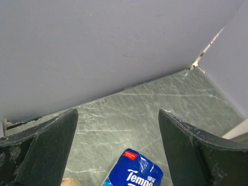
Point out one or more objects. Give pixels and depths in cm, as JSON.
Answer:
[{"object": "blue roll", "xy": [133, 174], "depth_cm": 29.1}]

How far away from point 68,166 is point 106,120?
0.509 ft

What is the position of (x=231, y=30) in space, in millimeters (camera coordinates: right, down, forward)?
(368, -215, 509)

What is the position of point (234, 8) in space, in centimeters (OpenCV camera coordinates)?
(34.3, -26.4, 46.4)

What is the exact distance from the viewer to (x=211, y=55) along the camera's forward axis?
0.603m

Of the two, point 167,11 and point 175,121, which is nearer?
point 175,121

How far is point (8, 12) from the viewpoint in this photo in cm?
21.1

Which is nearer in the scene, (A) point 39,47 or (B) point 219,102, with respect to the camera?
(A) point 39,47

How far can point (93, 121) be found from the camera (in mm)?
445

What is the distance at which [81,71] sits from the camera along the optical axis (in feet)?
1.240

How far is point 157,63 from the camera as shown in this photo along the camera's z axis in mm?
519

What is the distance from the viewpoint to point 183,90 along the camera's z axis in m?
0.563

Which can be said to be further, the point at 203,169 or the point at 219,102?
the point at 219,102

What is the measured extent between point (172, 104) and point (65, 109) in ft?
1.156

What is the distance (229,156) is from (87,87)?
1.382ft

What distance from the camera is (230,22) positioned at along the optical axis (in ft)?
1.657

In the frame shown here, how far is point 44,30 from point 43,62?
2.91 inches

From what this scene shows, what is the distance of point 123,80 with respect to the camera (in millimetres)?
503
